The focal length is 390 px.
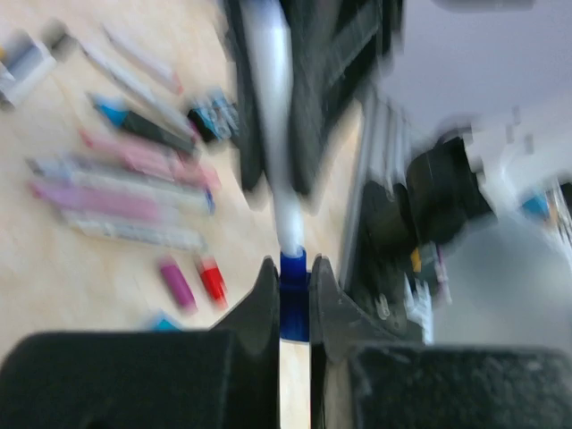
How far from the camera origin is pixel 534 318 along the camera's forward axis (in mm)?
558

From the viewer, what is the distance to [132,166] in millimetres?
319

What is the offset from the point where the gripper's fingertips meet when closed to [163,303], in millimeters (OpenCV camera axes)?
(-96, 47, 140)

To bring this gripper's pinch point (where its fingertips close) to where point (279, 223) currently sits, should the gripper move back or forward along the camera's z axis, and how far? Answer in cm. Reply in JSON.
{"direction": "back", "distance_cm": 2.8}

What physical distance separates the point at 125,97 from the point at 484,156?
0.326 m

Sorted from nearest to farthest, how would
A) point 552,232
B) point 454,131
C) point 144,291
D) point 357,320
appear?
point 357,320, point 144,291, point 454,131, point 552,232

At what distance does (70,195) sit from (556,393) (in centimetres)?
30.8

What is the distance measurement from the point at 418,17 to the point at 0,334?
602mm

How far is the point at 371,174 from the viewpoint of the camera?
510 millimetres

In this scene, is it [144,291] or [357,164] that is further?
[357,164]

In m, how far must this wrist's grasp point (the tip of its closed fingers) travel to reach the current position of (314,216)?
0.274

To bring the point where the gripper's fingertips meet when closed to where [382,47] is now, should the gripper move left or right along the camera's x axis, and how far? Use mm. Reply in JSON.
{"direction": "right", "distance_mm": 32}

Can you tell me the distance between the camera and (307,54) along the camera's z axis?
10.5cm

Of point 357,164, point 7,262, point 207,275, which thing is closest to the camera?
point 7,262

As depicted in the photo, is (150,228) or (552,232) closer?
(150,228)

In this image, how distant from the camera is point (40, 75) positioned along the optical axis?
0.327 meters

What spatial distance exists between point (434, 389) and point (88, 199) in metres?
0.300

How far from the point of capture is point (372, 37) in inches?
5.69

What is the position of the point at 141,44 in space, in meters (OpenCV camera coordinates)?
(-0.150, -0.178, 0.406)

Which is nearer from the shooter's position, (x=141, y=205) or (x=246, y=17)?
(x=246, y=17)

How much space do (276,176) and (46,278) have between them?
218mm

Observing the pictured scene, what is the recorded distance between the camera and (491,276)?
55.1 centimetres

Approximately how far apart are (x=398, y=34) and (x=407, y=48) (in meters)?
0.499

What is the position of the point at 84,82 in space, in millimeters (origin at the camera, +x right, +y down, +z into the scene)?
(-178, -117, 346)

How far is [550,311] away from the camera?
0.597m

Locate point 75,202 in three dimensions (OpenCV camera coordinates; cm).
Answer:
(-15.1, -0.9, 28.1)

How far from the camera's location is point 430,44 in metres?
0.575
